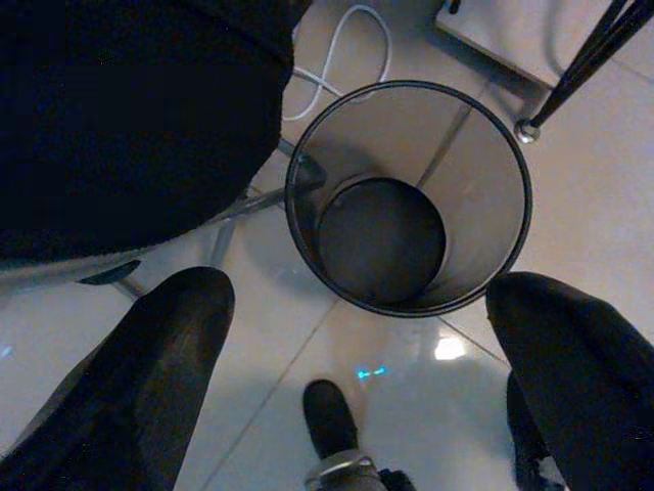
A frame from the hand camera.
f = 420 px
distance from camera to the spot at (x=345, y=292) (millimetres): 418
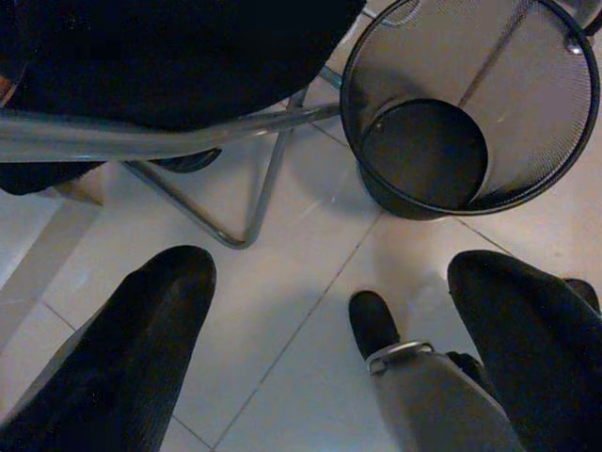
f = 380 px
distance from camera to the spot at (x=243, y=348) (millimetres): 664
